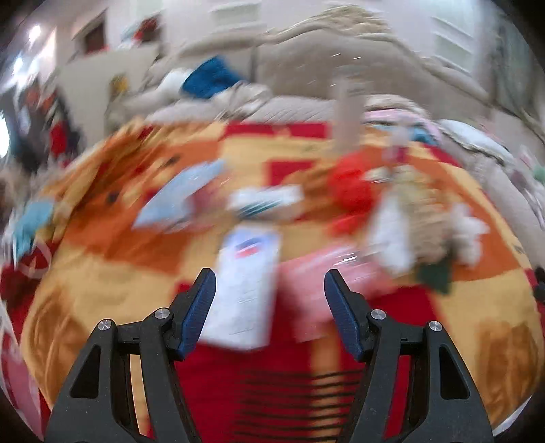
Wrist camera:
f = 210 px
- What's the z-distance of the blurred white carton seen at [247, 283] from the camera? [millimeters] Just the number.
= 166
- Estimate depth: pixel [215, 54]. [millimeters] Just the number.
= 1295
- How far back from the lens is pixel [225, 245]? [millimeters] Just the number.
= 195
- How far away from the viewer does pixel [184, 258] sit? [millimeters] Just the number.
= 205
- Estimate how far from the lens pixel [228, 286] is. [millimeters] Just the number.
= 162
- what depth is pixel [303, 335] at
[millimeters] Just the number.
= 145
- I want to know how far pixel [295, 317] is from the blurred white carton seen at [247, 283]. [millimeters] Just the number.
= 49
- What's the depth of pixel [299, 284] in this frame? [millimeters] Just the number.
= 164
